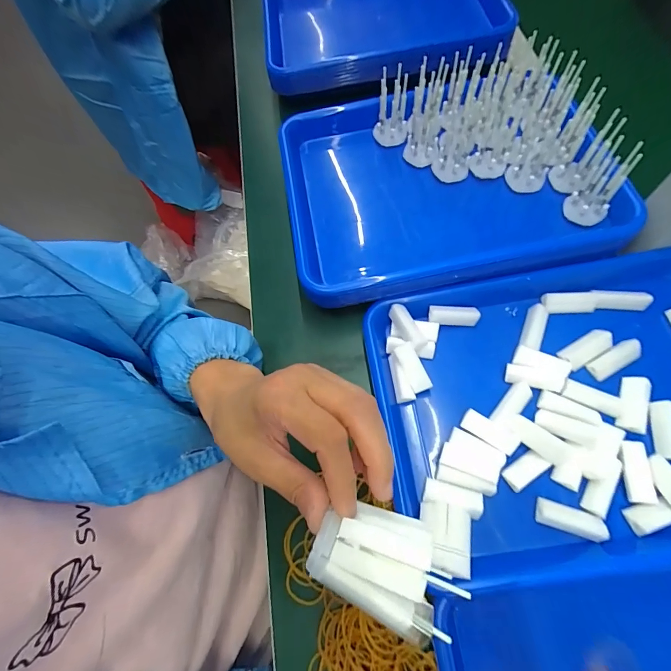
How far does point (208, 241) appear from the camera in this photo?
1.186m

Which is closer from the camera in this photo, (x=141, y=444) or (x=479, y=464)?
(x=141, y=444)

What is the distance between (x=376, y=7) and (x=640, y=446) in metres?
0.706

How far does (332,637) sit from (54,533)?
8.30 inches

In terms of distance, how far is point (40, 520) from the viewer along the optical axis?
7.24 inches

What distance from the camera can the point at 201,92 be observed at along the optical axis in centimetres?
96.5

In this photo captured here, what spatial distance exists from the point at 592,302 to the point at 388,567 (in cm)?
31.2

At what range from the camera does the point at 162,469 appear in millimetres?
241

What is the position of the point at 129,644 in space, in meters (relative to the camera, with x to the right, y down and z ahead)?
(-0.118, 0.178, 0.211)

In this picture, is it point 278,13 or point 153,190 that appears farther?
point 153,190

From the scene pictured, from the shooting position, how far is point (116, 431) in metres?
0.215

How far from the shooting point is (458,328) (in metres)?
0.359

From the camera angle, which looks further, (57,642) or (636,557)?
(636,557)

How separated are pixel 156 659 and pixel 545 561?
0.266m

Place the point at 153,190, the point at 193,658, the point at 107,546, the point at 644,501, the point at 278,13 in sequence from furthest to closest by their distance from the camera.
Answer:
1. the point at 153,190
2. the point at 278,13
3. the point at 644,501
4. the point at 193,658
5. the point at 107,546

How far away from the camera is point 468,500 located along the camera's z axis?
0.287 metres

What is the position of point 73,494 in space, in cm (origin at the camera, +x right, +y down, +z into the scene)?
(-13.7, 8.3, 19.2)

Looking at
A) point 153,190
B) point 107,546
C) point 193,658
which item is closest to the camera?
point 107,546

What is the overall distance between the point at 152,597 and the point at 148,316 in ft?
0.643

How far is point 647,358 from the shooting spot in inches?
12.84

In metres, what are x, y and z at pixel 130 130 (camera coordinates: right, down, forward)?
(-0.515, -0.516, 0.908)

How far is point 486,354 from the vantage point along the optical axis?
1.133 feet

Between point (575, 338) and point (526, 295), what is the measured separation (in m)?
0.059
